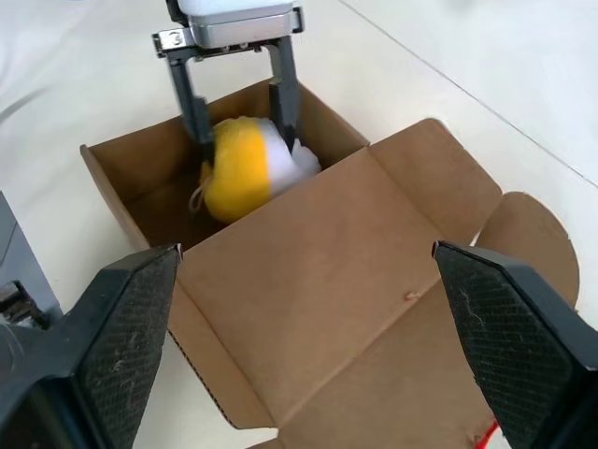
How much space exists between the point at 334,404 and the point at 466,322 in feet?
0.43

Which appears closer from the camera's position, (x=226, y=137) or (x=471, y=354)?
(x=471, y=354)

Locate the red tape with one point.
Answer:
(487, 437)

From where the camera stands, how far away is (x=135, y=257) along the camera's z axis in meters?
0.09

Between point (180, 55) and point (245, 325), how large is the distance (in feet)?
0.48

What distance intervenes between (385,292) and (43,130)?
0.29 m

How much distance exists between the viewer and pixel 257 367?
183mm

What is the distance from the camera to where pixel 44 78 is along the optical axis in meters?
0.32

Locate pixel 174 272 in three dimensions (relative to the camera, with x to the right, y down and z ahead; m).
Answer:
(-0.030, 0.013, 0.096)

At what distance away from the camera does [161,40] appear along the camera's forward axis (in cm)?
18.8

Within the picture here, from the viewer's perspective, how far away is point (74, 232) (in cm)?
24.9

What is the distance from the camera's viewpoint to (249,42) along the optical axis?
0.19 meters

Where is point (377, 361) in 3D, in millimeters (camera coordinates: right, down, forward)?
(48, 79, 209)

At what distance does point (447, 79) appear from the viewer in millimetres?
375

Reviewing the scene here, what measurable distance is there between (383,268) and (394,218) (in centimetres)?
3.5

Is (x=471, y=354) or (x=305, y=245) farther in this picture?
(x=305, y=245)

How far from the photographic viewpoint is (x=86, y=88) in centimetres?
32.0
